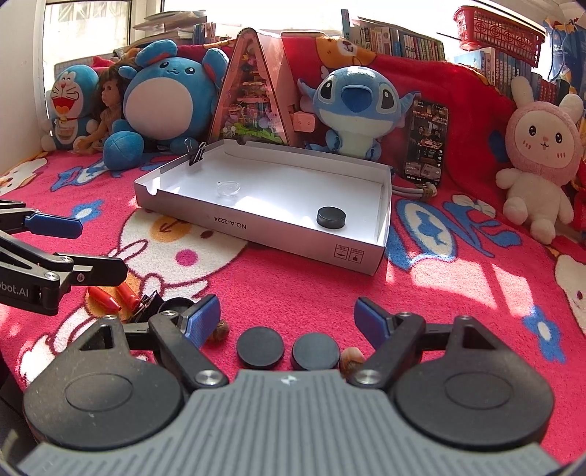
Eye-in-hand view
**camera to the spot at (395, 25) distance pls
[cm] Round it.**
Somewhere near 42 centimetres.

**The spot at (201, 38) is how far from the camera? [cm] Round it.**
Roughly 49 centimetres from the viewpoint.

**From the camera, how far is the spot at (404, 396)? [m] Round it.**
I'd say 0.05 metres.

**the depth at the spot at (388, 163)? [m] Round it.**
About 0.48 metres.

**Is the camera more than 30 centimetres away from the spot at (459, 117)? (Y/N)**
Y

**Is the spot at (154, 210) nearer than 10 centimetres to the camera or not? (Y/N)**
N

